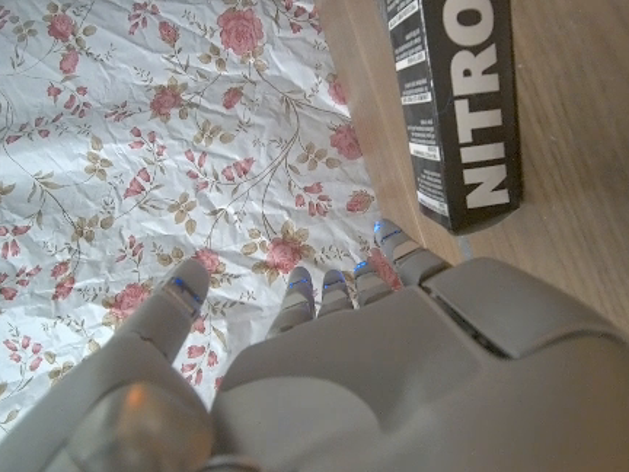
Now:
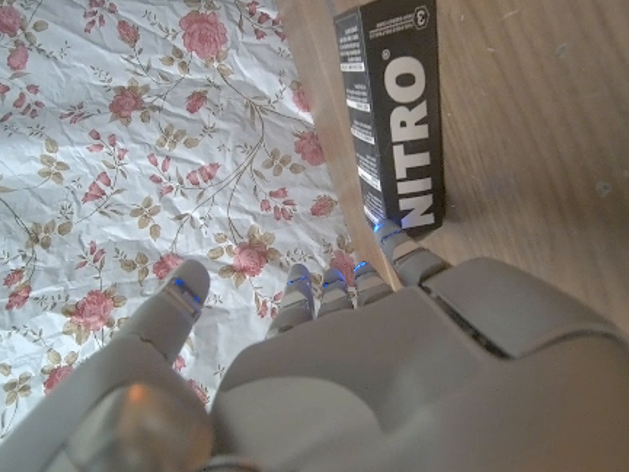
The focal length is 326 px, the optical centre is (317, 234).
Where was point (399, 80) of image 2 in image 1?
[461, 18]
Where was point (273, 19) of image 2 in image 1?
[309, 12]
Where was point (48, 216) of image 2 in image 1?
[92, 211]
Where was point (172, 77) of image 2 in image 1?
[209, 75]
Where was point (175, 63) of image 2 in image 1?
[212, 60]
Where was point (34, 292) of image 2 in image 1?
[77, 283]
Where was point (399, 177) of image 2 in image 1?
[463, 140]
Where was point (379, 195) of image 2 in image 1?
[437, 168]
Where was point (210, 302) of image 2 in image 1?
[243, 298]
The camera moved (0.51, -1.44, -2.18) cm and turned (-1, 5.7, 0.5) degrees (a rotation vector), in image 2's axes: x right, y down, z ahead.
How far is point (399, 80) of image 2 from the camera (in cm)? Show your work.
Match in image 1: (461, 18)
Lens distortion: small, but non-square pixels can throw off triangulation
Estimated depth: about 17.0 cm
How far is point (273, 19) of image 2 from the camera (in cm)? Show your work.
Match in image 1: (309, 12)
Lens distortion: small, but non-square pixels can throw off triangulation
Estimated depth: about 58.9 cm
